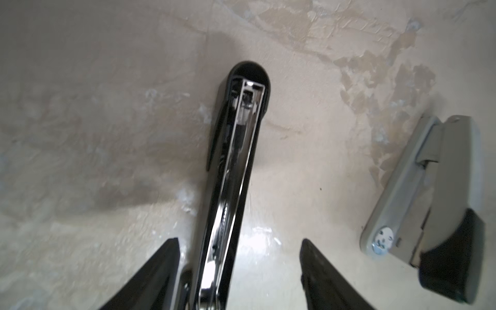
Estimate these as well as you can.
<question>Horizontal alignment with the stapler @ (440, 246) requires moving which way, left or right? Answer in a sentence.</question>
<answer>Aligning the TCP with the stapler @ (440, 246) requires a shift to the right.</answer>
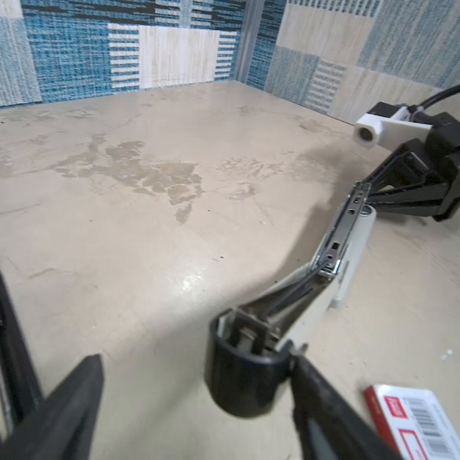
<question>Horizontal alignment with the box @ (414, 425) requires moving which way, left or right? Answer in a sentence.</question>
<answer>Aligning the TCP with the box @ (414, 425) requires a shift to the right.</answer>
